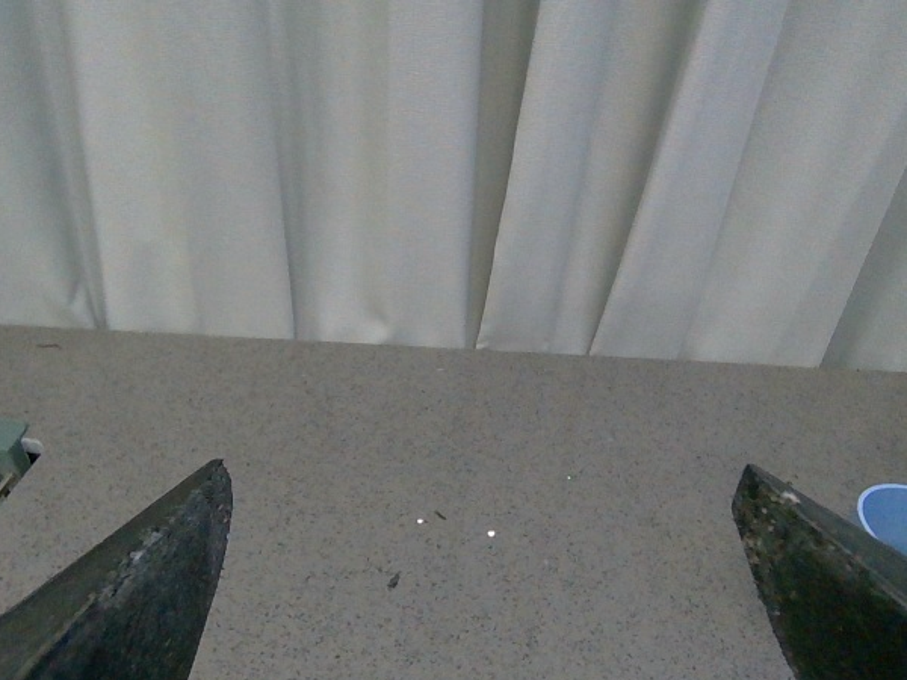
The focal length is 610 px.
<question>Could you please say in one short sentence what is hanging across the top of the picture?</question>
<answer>It is a pale grey or white curtain.</answer>
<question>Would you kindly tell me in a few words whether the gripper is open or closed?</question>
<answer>The gripper is open.</answer>
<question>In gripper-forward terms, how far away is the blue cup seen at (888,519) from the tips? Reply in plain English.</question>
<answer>Along the gripper's pointing direction, the blue cup seen at (888,519) lies ahead of the fingertips by 19.6 centimeters.</answer>
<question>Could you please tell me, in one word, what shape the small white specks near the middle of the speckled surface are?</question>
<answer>Round</answer>
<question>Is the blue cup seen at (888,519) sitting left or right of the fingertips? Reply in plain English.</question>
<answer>To bring the tool in line with the blue cup seen at (888,519), nudge it right.</answer>
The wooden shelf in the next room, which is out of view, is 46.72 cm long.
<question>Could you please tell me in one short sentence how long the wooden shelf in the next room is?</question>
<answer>The wooden shelf in the next room is 46.72 cm long.</answer>
